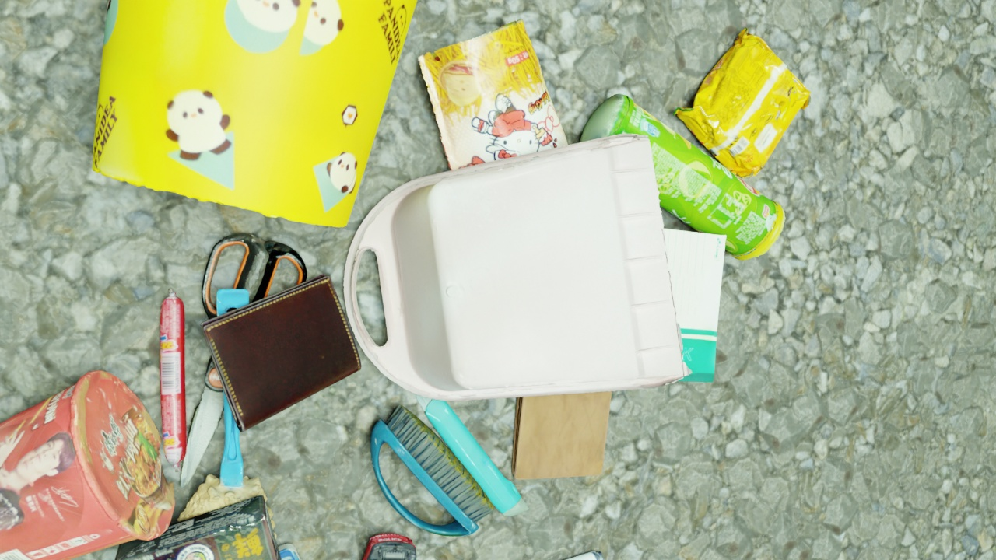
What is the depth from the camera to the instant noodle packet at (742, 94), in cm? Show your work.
Edge pixels: (782, 61), (709, 150)
Actual size parallel to the image plane: about 12.2 cm
Size in pixels = sqrt((782 - 709)^2 + (150 - 61)^2) = 115 px
Focal length: about 710 px
Depth = focal length * actual size / size in pixels = 710 * 12.2 / 115 = 75.3 cm
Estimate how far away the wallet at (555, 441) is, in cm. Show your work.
Edge pixels: (513, 435), (607, 434)
Actual size parallel to the image plane: about 9.5 cm
Size in pixels = sqrt((607 - 513)^2 + (435 - 434)^2) = 94 px
Depth = focal length * actual size / size in pixels = 710 * 9.5 / 94 = 71.8 cm
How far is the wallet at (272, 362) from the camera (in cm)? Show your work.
Edge pixels: (220, 378), (349, 327)
Actual size parallel to the image plane: about 11.9 cm
Size in pixels = sqrt((349 - 220)^2 + (378 - 327)^2) = 139 px
Depth = focal length * actual size / size in pixels = 710 * 11.9 / 139 = 60.8 cm
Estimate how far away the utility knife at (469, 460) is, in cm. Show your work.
Edge pixels: (428, 398), (517, 514)
Actual size parallel to the image plane: about 14.3 cm
Size in pixels = sqrt((517 - 428)^2 + (514 - 398)^2) = 146 px
Depth = focal length * actual size / size in pixels = 710 * 14.3 / 146 = 69.5 cm
